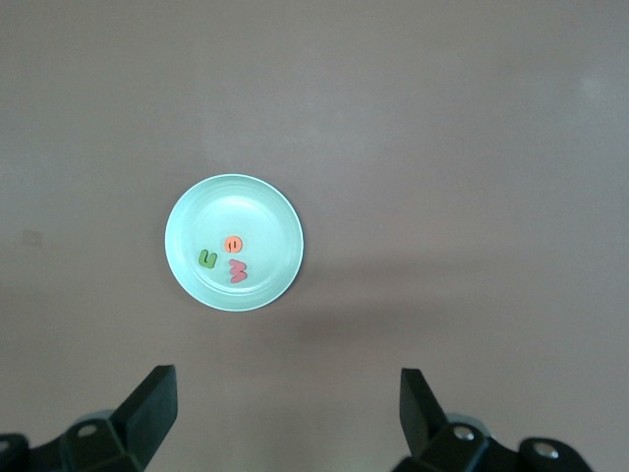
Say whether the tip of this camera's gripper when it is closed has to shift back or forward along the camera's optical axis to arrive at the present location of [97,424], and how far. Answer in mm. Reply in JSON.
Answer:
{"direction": "back", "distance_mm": 56}

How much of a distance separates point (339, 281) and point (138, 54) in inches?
17.27

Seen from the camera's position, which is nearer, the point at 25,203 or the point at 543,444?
the point at 543,444

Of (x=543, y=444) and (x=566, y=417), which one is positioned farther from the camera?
(x=566, y=417)

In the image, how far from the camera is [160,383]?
5.28 inches

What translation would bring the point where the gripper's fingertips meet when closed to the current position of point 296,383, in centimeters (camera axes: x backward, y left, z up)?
(-42.4, 2.1, -16.5)

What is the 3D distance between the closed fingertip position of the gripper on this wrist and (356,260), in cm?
40.8

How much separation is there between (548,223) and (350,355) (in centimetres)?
35.2

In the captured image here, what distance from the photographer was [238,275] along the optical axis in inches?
22.27

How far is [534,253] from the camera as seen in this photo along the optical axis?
1.823ft

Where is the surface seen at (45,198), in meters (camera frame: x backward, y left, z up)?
(-0.567, 0.408, 0.059)

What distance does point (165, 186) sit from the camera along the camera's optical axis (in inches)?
22.09

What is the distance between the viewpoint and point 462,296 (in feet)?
1.854

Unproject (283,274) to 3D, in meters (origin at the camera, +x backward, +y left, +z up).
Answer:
(-0.555, 0.049, -0.054)

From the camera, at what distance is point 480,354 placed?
572 mm

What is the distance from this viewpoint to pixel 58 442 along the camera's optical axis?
106mm

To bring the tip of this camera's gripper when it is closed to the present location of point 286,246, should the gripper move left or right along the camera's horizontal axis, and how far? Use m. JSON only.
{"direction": "left", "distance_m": 0.034}

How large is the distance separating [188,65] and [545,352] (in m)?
0.675

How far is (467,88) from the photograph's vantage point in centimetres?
53.5

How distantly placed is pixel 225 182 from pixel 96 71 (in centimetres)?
24.7

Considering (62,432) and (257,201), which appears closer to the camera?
(257,201)

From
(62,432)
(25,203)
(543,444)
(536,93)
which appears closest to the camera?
(543,444)

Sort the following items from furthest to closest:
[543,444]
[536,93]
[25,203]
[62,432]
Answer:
[62,432] → [25,203] → [536,93] → [543,444]

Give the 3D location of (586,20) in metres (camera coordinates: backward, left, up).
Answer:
(-0.521, -0.371, 0.300)

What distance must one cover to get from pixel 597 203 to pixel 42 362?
2.882ft

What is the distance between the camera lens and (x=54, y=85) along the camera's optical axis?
0.547 metres

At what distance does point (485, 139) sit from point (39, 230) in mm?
676
